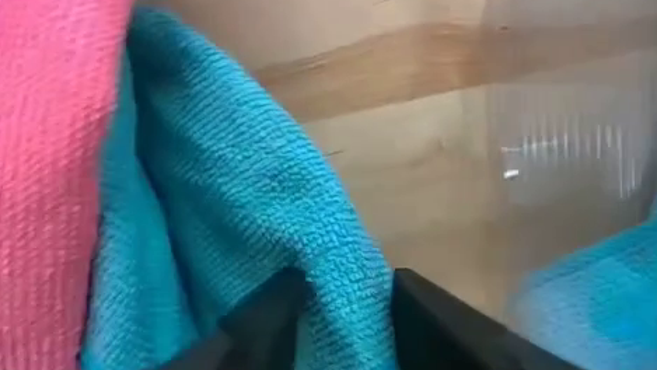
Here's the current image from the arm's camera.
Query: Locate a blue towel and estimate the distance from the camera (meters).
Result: (339,300), 0.097 m
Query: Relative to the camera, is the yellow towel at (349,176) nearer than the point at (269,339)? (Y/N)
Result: not in view
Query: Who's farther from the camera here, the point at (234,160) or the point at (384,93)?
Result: the point at (384,93)
